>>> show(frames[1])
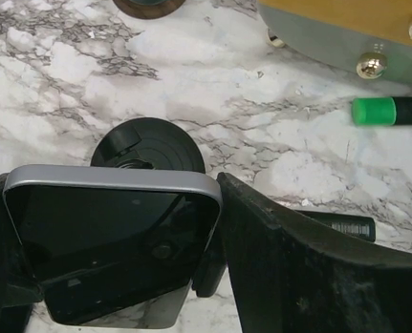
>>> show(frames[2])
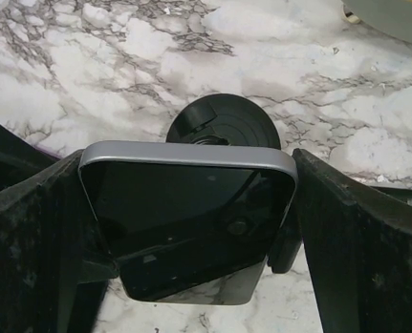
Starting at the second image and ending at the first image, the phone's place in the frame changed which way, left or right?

Left

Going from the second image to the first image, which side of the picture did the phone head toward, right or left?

Left

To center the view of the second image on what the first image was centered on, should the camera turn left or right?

Right

